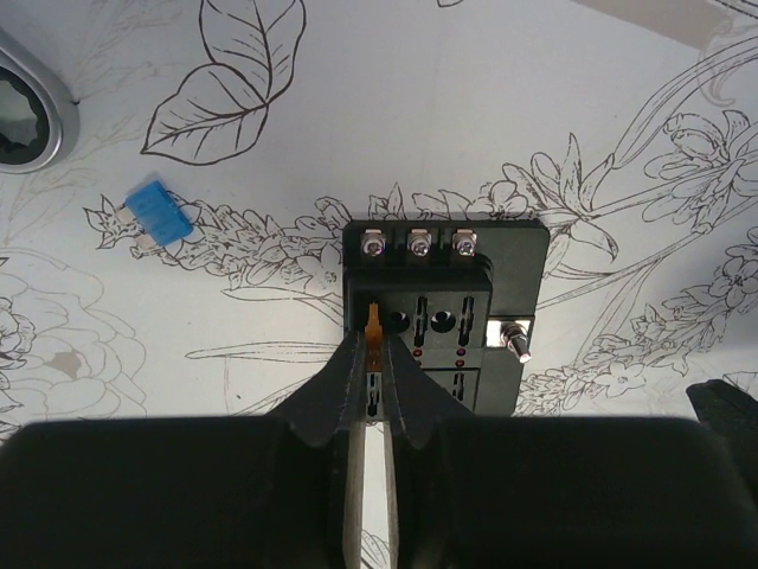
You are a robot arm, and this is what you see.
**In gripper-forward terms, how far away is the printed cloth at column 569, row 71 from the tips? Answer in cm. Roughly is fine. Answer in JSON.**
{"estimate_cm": 6}

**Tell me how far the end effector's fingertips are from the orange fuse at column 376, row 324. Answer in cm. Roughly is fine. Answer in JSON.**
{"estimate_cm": 1}

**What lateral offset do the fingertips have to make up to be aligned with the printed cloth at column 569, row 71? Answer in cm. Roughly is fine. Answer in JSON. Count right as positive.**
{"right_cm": 6}

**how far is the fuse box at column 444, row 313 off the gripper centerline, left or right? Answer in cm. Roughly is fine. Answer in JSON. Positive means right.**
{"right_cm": 3}

